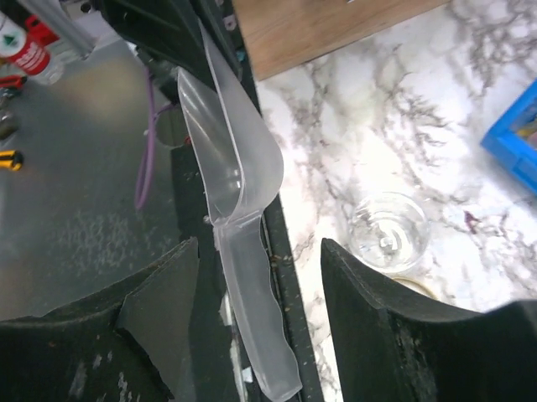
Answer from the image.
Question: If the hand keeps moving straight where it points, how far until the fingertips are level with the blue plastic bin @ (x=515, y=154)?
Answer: Approx. 6.5 inches.

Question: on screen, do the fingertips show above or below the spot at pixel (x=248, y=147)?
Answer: In the shot, the fingertips are below the spot at pixel (x=248, y=147).

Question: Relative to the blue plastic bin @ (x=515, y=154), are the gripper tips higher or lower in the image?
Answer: In the image, the gripper tips appear lower than the blue plastic bin @ (x=515, y=154).

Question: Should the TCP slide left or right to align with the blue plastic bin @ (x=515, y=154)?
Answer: For the blue plastic bin @ (x=515, y=154), it's right.

